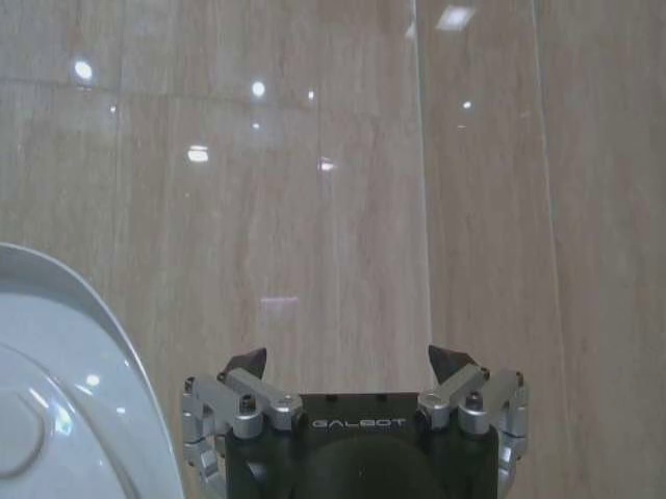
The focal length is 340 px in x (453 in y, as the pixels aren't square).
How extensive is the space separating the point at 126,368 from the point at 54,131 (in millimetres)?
400

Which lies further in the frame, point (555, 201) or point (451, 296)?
point (451, 296)

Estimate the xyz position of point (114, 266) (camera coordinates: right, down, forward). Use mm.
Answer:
(-306, 14, 465)

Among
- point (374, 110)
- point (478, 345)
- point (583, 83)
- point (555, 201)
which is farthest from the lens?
point (374, 110)

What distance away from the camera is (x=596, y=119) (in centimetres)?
29.4

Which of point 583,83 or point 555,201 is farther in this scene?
point 555,201

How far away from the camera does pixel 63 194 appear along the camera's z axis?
45.9 cm

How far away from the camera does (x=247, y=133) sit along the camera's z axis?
52.6 cm

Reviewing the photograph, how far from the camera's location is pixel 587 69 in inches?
11.95

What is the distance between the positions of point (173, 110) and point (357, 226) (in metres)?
0.310

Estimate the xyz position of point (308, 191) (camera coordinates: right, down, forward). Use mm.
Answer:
(-43, -74, 540)

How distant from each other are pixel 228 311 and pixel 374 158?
0.299 metres

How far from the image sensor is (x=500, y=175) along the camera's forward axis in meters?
0.411

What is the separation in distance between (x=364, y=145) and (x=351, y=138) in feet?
0.080

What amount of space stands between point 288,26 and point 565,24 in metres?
0.399

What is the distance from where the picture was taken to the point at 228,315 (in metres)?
0.494

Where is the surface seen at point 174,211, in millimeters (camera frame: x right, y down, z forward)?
(-235, -46, 490)

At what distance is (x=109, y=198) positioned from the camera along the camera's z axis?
471mm

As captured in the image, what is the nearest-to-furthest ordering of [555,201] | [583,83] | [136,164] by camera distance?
1. [583,83]
2. [555,201]
3. [136,164]

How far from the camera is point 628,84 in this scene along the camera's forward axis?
270 millimetres

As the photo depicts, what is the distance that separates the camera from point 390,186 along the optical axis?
1.882ft

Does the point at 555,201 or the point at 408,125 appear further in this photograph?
the point at 408,125

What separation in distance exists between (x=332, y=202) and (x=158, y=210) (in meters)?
0.258
